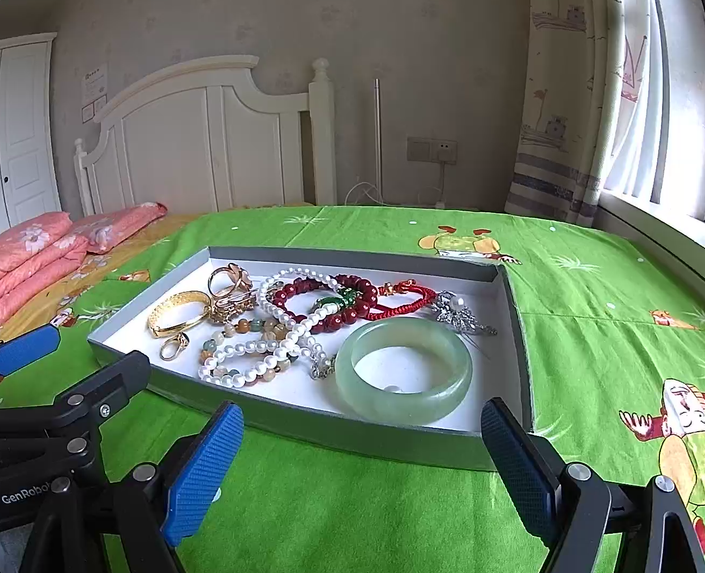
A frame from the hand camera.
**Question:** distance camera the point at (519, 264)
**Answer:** 33.4 cm.

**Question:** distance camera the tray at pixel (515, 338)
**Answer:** 18.1 cm.

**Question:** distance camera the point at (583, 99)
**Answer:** 57.6 cm.

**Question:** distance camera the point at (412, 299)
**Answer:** 26.8 cm.

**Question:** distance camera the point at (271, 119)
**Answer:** 111.4 cm.

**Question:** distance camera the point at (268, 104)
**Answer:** 108.8 cm.

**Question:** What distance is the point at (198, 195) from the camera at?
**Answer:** 131.1 cm.

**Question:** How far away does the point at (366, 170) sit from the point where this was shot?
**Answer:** 116.9 cm.

